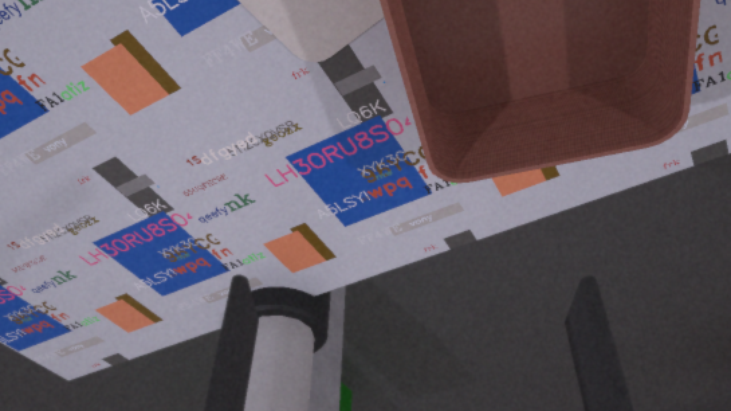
**In which direction and by how much should the end effector translate sideways to align with the bin @ (x=538, y=15)? Answer in metres.**
right by 0.084 m

**The bin @ (x=538, y=15) is how far from the camera? Answer in metres.**
0.366 m

**How should I move, left or right, to get my gripper in line with point (x=353, y=57)?**
left

**Q: how far are the fingertips from point (x=581, y=50)? Answer in metres.**
0.294 m

**What's the approach-axis offset to point (x=353, y=57) from the fingertips? Answer in metres.**
0.258 m

